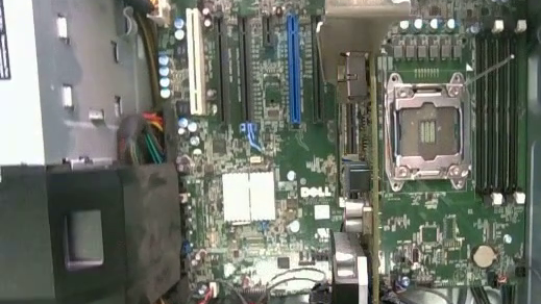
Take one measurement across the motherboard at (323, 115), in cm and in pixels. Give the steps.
Real size ≈ 30.5 cm
Edges: (177, 115), (524, 115)
Apparent size = 524 − 177 = 347 px
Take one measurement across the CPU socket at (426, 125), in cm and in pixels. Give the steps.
Real size ≈ 8.4 cm
Edges: (426, 84), (428, 180)
Apparent size = √((428 − 426)² + (180 − 84)²) = 96 px
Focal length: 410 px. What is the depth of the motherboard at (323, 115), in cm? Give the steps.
Distance = focal length × real size / apparent size = 410 × 30.5 / 347 = 36.0 cm
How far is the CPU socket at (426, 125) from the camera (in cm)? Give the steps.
Distance = focal length × real size / apparent size = 410 × 8.4 / 96 = 35.9 cm
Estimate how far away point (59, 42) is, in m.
0.227
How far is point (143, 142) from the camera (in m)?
0.305
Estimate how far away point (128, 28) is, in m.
0.306
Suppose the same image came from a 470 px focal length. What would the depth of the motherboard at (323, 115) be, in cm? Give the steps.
Distance = focal length × real size / apparent size = 470 × 30.5 / 347 = 41.3 cm
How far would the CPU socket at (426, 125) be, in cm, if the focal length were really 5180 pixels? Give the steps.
Distance = focal length × real size / apparent size = 5180 × 8.4 / 96 = 453.2 cm
